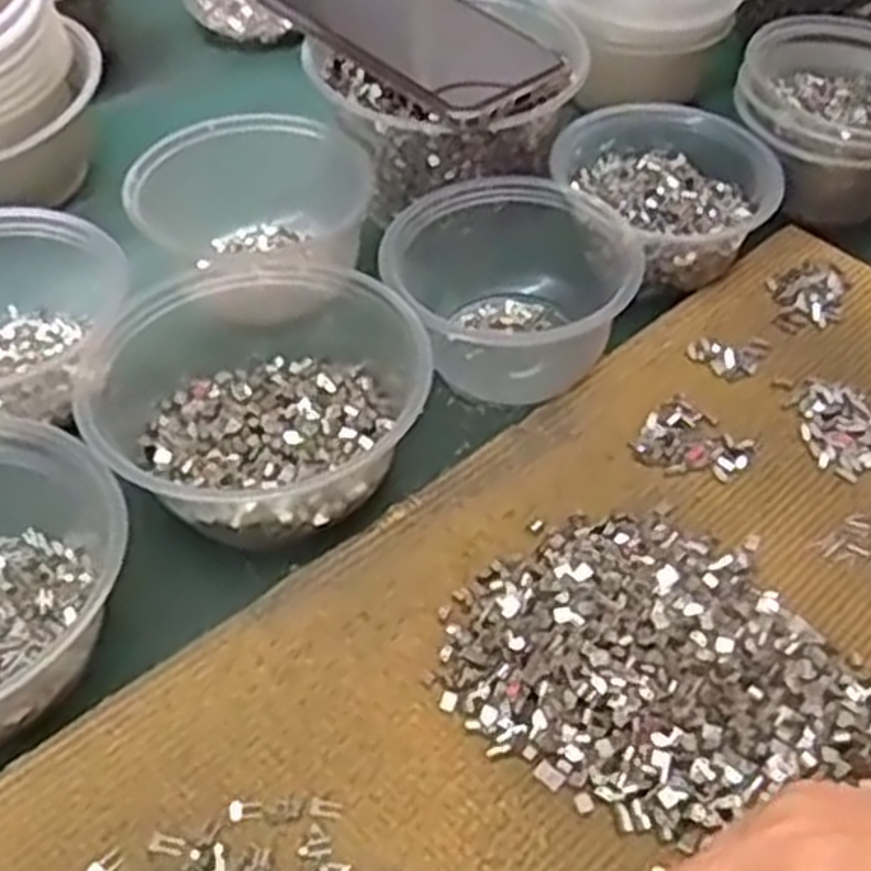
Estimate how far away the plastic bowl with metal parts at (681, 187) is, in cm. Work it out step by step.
Edges: (590, 113), (724, 274)
Real size ≈ 10.9 cm
Apparent size = √((724 - 590)² + (274 - 113)²) = 209 px
Focal length ≈ 1080 px
Depth = focal length · real size / apparent size = 1080 · 10.9 / 209 = 56.3 cm
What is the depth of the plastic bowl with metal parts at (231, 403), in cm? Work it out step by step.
Edges: (72, 392), (431, 392)
Real size ≈ 15.2 cm
Apparent size = 431 - 72 = 359 px
Depth = focal length · real size / apparent size = 1080 · 15.2 / 359 = 45.7 cm
